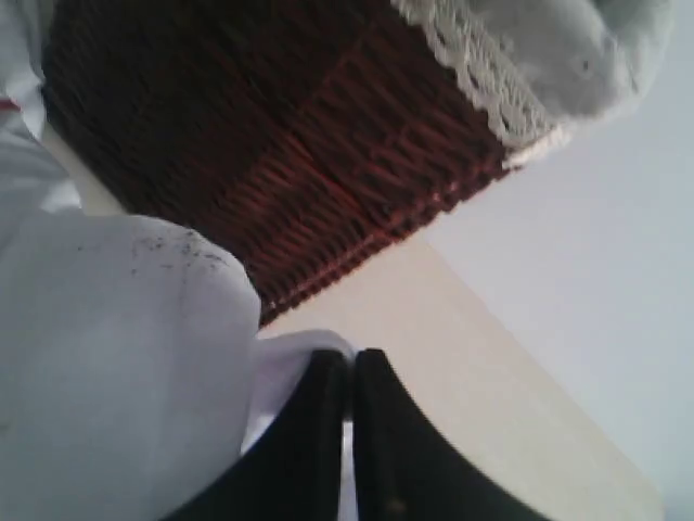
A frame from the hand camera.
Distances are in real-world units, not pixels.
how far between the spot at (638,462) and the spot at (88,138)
0.782 m
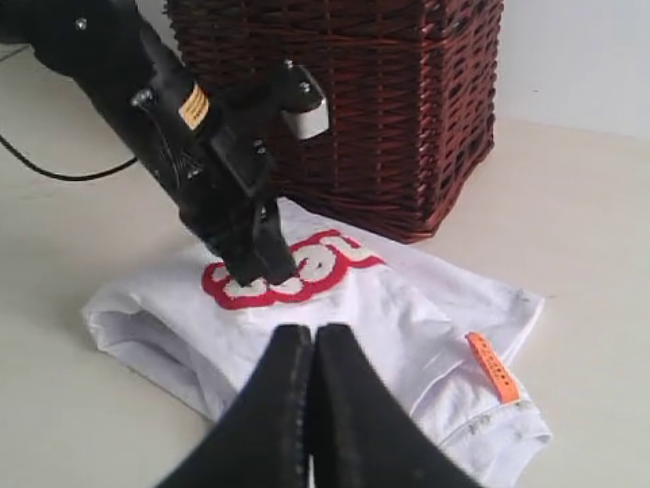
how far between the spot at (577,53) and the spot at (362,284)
0.415 m
